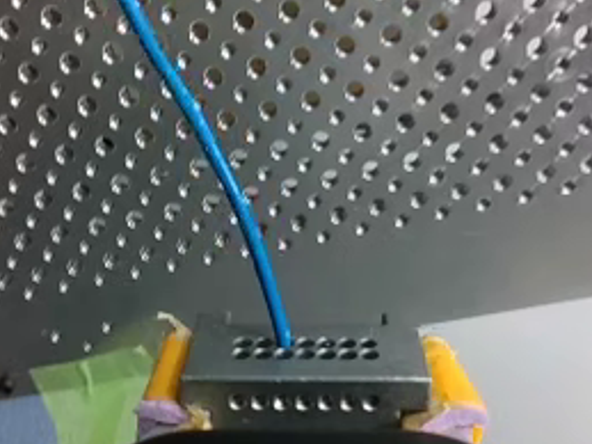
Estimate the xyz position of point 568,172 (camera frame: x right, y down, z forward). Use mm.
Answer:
(129, -23, 329)

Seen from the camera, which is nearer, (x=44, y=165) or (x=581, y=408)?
(x=44, y=165)

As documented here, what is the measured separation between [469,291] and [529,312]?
0.118ft

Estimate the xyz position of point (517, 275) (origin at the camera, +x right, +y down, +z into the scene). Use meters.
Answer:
(0.115, 0.028, 0.356)

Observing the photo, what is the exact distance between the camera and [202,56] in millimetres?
307

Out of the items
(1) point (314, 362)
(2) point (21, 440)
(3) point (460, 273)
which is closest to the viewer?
(1) point (314, 362)

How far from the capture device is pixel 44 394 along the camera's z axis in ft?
1.32

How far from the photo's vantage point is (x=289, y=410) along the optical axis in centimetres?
11.4

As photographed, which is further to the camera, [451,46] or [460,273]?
[460,273]

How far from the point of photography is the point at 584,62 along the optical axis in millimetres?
304

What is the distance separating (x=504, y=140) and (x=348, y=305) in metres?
0.12

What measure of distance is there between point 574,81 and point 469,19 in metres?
0.06

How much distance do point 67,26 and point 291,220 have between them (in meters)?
0.13

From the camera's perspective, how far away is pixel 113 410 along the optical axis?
1.309 ft

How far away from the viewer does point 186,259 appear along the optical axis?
1.167 ft

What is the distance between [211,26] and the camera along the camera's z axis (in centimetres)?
30.1

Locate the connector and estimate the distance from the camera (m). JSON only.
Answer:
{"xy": [307, 358], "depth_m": 0.116}

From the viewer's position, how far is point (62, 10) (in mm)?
299
